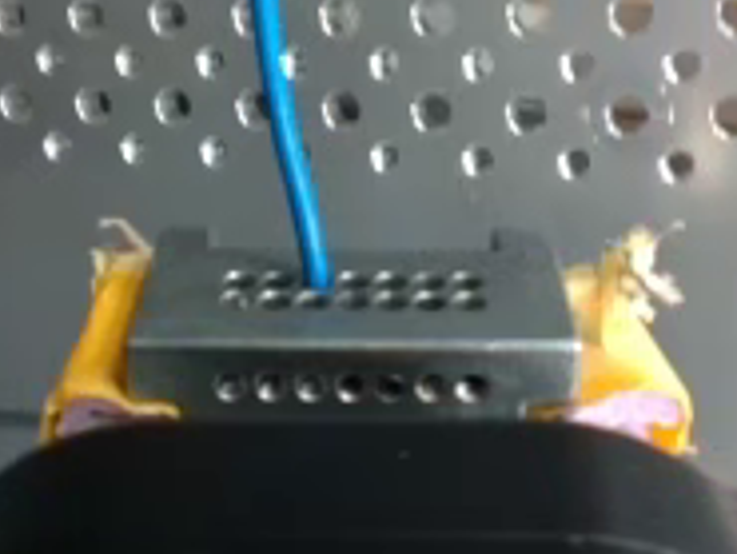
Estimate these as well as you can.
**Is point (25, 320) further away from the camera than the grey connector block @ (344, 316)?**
Yes.

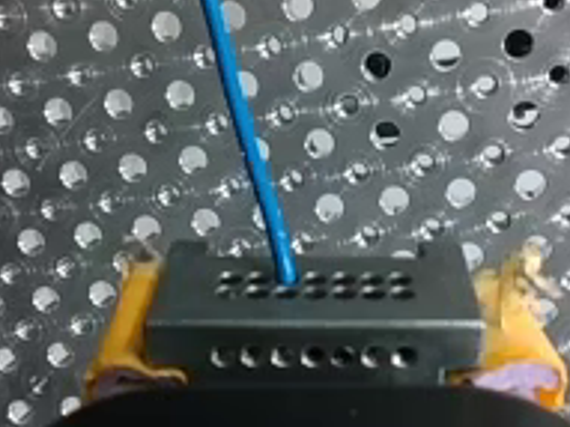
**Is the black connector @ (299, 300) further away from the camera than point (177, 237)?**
No.

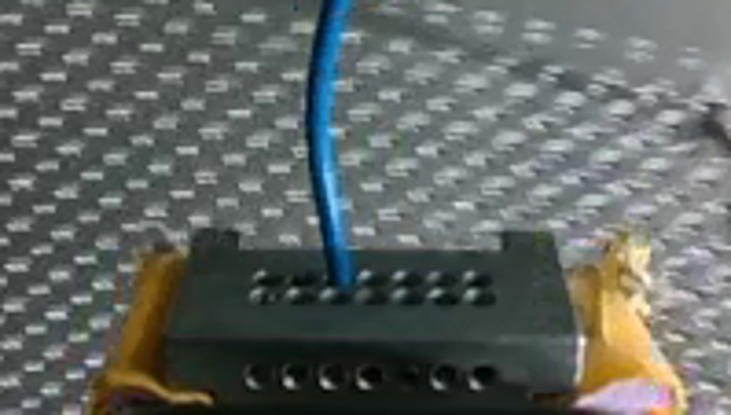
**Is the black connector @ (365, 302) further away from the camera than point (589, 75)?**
No.

